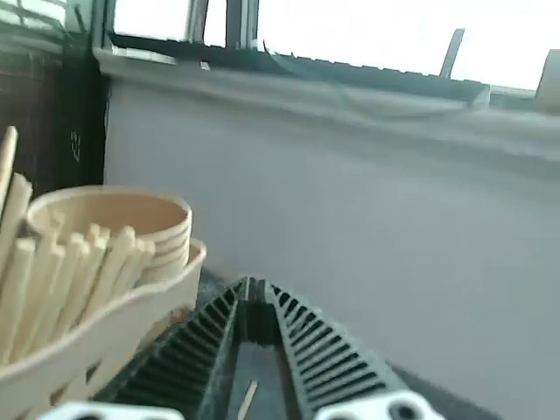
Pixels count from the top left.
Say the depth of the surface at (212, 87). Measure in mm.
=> Its depth is about 457 mm.
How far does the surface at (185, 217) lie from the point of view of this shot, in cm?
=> Somewhere near 21.0 cm.
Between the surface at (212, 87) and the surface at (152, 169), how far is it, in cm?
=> Roughly 17.2 cm in a straight line.
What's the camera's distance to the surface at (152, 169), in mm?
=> The depth is 563 mm.
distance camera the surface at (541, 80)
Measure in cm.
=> Close to 30.6 cm.
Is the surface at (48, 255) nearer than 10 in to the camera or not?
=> Yes
